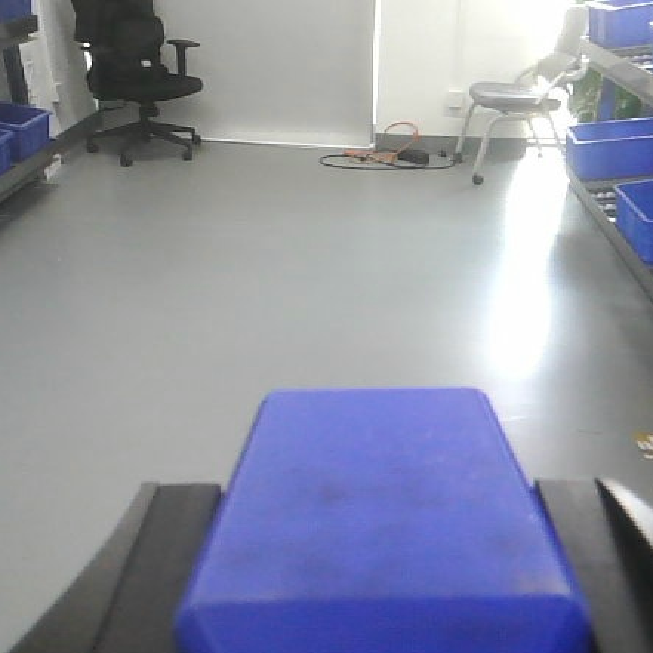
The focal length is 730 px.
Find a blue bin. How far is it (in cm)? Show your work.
Location: (382, 569)
Edges: (203, 550), (561, 550)
Size in pixels = 561 - 203 = 358 px
Physical size: about 4.0 cm
Distance = focal length * physical size / size in pixels = 730 * 4.0 / 358 = 8.2 cm
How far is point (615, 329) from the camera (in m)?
2.322
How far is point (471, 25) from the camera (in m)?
3.791
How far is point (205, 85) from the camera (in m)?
4.020
